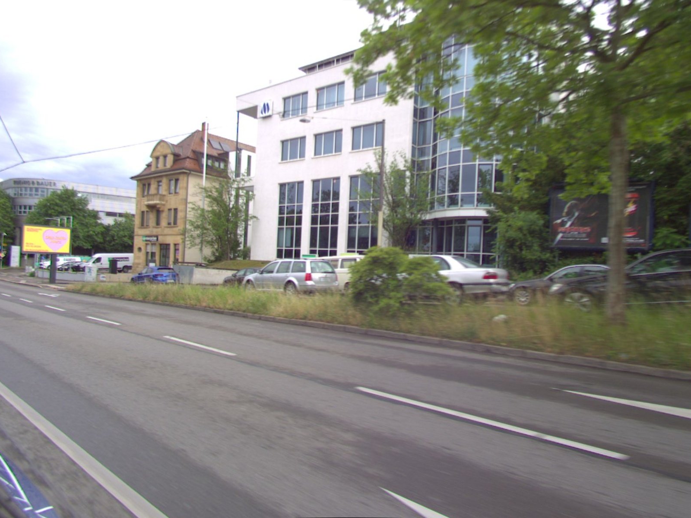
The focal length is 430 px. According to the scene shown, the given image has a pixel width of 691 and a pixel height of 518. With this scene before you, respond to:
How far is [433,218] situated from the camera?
2711cm

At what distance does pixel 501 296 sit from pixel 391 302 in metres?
2.47

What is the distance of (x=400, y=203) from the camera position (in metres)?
23.8

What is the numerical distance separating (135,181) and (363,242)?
104ft

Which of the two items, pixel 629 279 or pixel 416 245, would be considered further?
pixel 416 245

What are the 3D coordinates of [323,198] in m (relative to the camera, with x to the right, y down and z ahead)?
(-1.75, -4.68, 34.25)

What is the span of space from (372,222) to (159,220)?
32995mm

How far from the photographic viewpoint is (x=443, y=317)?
31.4 ft

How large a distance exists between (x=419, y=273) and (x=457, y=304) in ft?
3.64

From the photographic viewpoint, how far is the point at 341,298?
12132mm

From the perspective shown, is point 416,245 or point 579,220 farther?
point 416,245

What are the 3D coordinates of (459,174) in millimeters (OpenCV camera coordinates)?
(6742, -4894, 25451)

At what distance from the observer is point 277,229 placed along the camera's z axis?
115ft

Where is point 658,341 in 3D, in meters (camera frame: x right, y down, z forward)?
(4.88, 1.25, 6.67)

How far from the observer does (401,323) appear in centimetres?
966

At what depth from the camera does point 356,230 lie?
98.5 feet

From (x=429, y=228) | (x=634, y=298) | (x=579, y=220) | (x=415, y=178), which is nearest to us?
(x=634, y=298)

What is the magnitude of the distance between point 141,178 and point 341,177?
2941cm

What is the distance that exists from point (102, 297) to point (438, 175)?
2067 centimetres

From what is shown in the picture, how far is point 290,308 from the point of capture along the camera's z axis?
43.0 ft

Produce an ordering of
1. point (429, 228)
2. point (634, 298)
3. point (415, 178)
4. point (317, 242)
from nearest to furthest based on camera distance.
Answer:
point (634, 298)
point (415, 178)
point (429, 228)
point (317, 242)

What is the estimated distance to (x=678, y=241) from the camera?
16.4 meters

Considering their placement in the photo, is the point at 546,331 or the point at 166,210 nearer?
the point at 546,331
